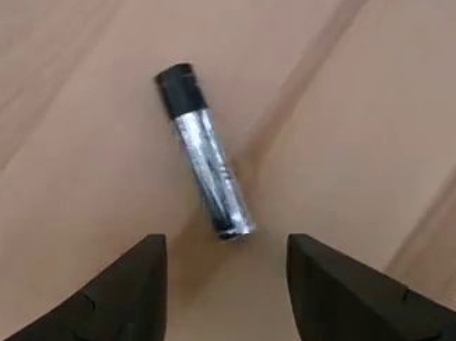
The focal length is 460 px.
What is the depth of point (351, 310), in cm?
7.3
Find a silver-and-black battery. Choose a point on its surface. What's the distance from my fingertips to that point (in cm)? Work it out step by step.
Where the fingertips would meet: pixel (226, 256), depth ≈ 11.0 cm
Silver-and-black battery: pixel (178, 85), depth ≈ 10.8 cm
Ahead = object depth − fingertip depth = 10.8 − 11.0 = -0.2 cm
Right of the fingertips ≈ -1.2 cm
Down from the fingertips ≈ -4.1 cm
Straight-line distance = √(ahead² + right² + down²) = √((-0.2)² + (-1.2)² + (-4.1)²) = 4.3 cm
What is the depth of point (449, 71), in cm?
11.0
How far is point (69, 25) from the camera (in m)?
0.115
